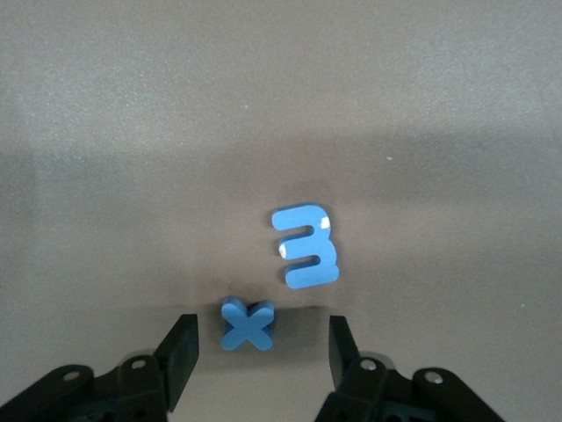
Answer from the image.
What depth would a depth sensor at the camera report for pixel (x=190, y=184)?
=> 14.8 cm
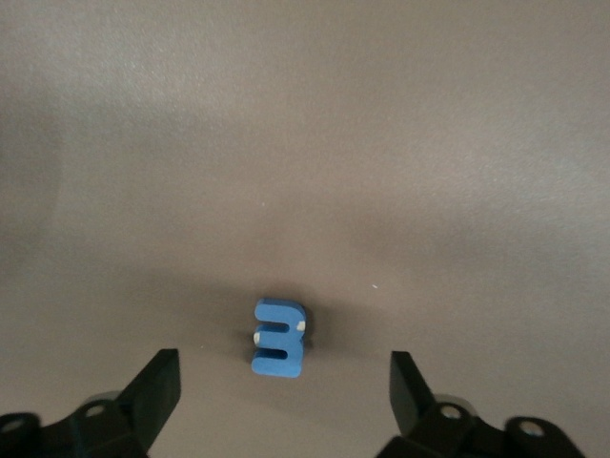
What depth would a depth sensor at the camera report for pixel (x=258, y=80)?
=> 15.7 cm
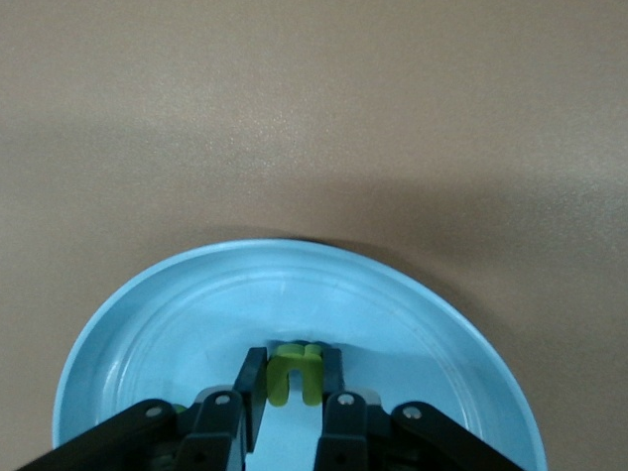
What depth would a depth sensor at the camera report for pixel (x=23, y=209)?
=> 18.0 cm
